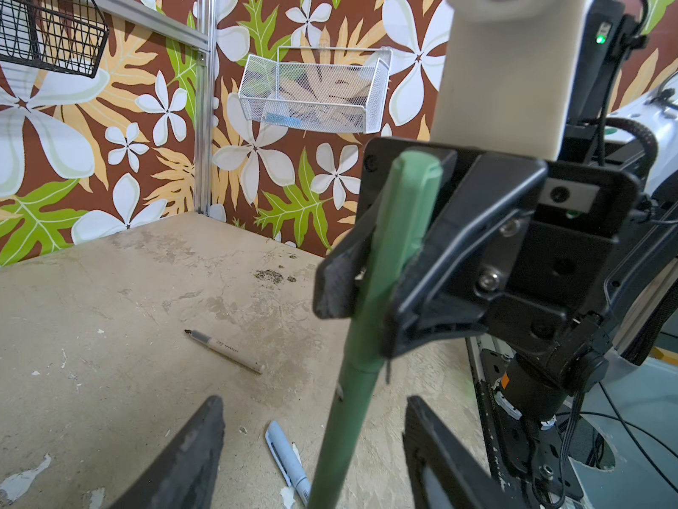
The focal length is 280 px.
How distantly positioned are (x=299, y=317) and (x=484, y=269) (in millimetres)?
378

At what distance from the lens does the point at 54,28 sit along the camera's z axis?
0.379 metres

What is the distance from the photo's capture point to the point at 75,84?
442 mm

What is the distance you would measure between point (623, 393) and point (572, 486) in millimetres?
270

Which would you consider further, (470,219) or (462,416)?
(462,416)

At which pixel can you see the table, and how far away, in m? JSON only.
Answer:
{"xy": [84, 352], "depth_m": 0.307}

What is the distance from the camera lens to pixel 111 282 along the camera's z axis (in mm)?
418

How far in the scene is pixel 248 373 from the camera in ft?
1.128

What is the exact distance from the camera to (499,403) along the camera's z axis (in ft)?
1.278

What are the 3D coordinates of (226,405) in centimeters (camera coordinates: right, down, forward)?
(-12.3, 15.2, 30.0)

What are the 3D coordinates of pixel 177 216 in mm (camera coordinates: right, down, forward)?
(-417, -92, 695)

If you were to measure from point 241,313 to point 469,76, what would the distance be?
0.408 m

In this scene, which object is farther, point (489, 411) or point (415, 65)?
point (415, 65)

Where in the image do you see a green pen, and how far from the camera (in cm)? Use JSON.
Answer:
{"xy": [349, 423], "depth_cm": 9.1}

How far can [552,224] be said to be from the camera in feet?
0.388

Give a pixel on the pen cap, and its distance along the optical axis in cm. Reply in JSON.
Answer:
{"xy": [401, 220], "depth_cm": 7.0}

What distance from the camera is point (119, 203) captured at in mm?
575

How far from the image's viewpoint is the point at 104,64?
0.475m

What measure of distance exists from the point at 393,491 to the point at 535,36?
1.068 ft

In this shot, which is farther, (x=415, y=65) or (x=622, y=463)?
(x=415, y=65)
